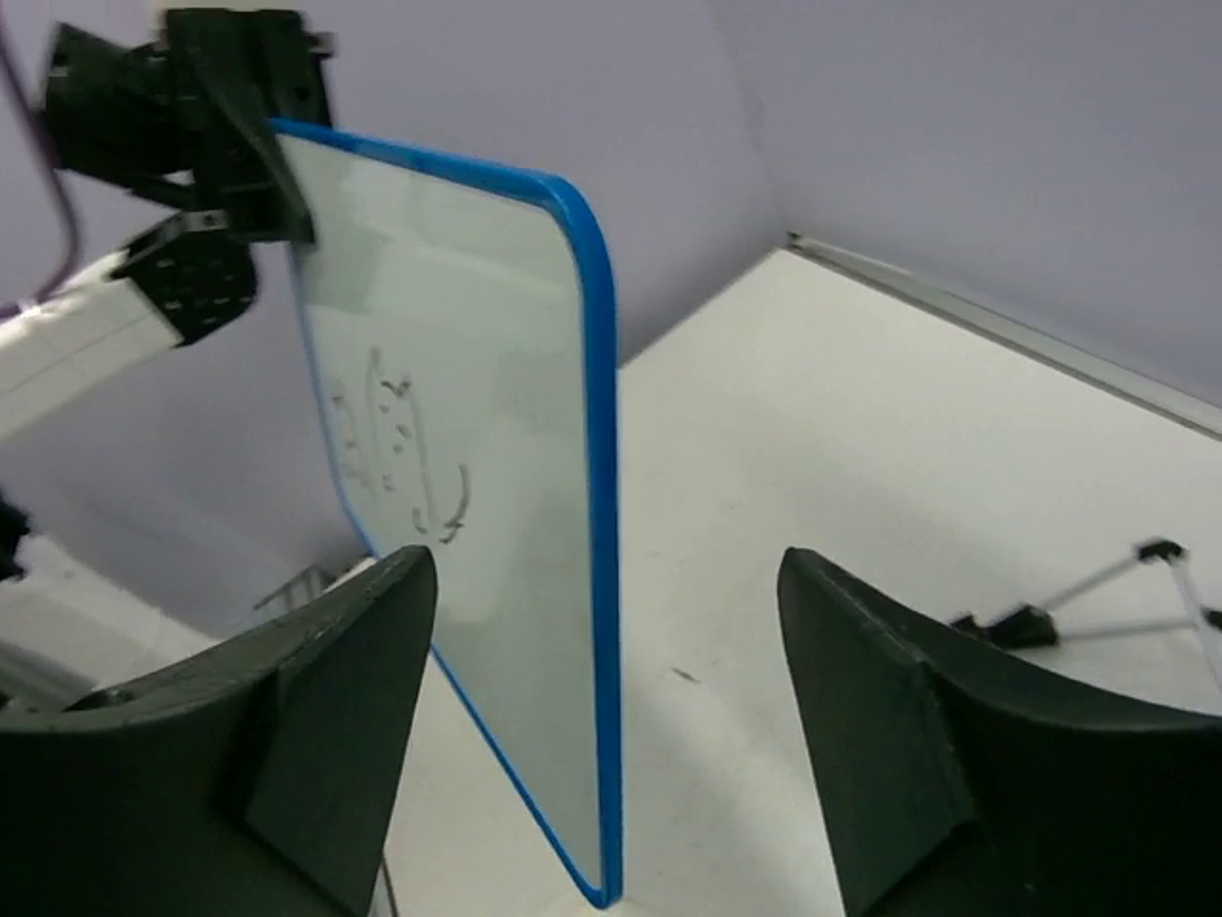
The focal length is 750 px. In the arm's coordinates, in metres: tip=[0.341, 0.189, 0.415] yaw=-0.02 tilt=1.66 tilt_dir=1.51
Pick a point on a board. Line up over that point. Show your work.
Board: pixel (457, 423)
Where the gripper would land: below the picture
Error right in the picture ≈ -0.048 m
Error up in the picture ≈ 0.069 m
Picture right, in the arm's axes = (cos(yaw), sin(yaw)) = (cos(-0.02), sin(-0.02)) = (1.000, -0.020)
Picture up, in the arm's axes = (-sin(yaw), cos(yaw)) = (0.020, 1.000)
Move = error right × picture right + error up × picture up = -0.048 × (1.000, -0.020) + 0.069 × (0.020, 1.000) = (-0.047, 0.070) m
Target = tip + move = (0.341, 0.189) + (-0.047, 0.070) = (0.294, 0.259) m
Distance to move = √((-0.047)² + 0.070²) = 0.084 m
Lined up before the move (within 0.02 m)? 0.084 ≥ 0.02, so no
